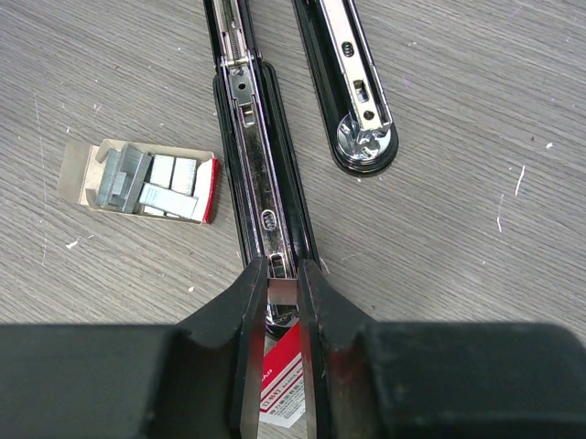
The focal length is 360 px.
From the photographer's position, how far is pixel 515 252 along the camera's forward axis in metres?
0.188

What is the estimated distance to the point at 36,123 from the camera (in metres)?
0.225

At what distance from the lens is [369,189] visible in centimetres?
19.9

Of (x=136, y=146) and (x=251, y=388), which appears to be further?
(x=136, y=146)

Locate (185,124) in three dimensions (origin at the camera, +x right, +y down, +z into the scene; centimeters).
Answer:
(-6.1, -5.9, 21.4)

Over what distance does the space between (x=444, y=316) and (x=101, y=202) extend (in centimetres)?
19.8

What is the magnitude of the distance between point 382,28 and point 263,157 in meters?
0.110

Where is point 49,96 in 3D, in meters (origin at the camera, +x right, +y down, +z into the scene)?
(-0.151, -0.081, 0.226)

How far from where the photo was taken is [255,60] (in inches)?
7.29

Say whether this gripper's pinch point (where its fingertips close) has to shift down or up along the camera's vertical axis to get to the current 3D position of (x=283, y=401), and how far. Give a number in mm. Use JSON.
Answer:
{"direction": "down", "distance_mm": 64}

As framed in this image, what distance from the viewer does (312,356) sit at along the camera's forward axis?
76mm

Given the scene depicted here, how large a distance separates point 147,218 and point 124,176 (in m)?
0.027

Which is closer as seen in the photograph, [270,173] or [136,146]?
[270,173]

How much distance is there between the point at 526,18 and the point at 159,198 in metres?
0.229

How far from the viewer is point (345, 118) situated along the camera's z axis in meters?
0.194

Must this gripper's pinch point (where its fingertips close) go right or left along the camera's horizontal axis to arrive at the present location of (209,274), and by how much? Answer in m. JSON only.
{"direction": "left", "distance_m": 0.042}

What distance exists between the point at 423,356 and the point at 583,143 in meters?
0.222

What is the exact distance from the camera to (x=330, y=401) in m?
0.061

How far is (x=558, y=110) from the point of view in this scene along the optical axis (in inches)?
7.62

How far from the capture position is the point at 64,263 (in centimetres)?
21.3

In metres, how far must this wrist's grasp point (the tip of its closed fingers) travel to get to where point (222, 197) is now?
0.075

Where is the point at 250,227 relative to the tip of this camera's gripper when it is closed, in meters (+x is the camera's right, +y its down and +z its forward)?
(-0.016, -0.016, 0.028)

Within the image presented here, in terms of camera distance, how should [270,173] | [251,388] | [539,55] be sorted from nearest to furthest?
[251,388]
[270,173]
[539,55]

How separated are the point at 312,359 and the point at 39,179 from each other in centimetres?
22.2

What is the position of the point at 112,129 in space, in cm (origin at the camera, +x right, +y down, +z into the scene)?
(-10.8, -5.8, 21.9)

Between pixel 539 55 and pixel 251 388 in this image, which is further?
pixel 539 55

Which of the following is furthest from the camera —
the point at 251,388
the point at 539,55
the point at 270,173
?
the point at 539,55
